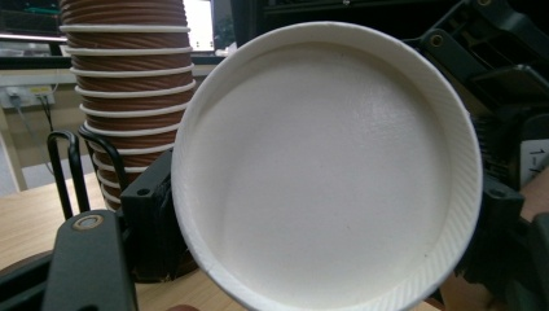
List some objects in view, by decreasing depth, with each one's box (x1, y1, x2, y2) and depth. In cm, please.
- white power socket: [0, 86, 54, 109]; 115.9 cm
- brown paper cup stack: [60, 0, 196, 209]; 18.4 cm

